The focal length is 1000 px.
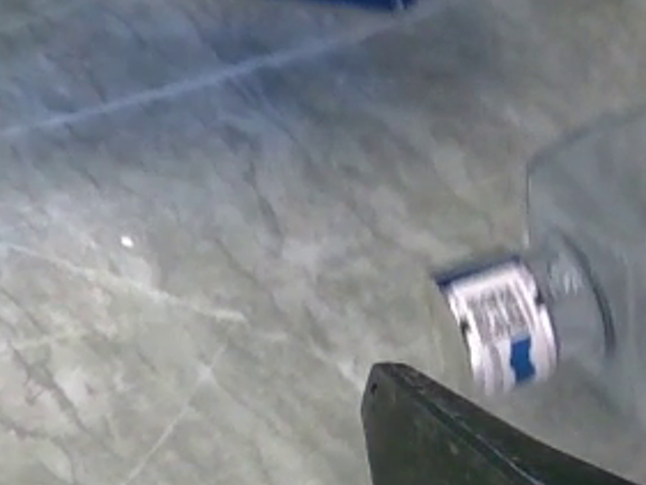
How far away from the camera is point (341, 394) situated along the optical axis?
0.324 metres

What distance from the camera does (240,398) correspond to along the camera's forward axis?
1.050ft

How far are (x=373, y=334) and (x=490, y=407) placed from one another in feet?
0.137

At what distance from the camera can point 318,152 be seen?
34.3 cm

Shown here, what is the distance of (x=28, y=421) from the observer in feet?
1.024

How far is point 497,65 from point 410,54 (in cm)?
2.9

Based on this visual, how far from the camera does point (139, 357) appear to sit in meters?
0.320

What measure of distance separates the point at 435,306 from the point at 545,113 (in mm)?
76

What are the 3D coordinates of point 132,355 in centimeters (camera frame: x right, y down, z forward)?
(-6.3, 3.7, 32.1)

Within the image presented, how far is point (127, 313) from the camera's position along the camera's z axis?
1.062 ft

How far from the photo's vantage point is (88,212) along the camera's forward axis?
331mm

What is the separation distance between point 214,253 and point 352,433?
72mm

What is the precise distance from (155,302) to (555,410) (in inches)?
5.07

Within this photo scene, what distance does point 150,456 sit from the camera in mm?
313

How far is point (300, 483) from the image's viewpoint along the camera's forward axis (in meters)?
0.315

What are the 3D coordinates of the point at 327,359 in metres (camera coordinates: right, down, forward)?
(0.000, 0.038, 0.326)

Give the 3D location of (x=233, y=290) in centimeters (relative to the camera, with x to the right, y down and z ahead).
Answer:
(-3.0, 1.6, 32.9)
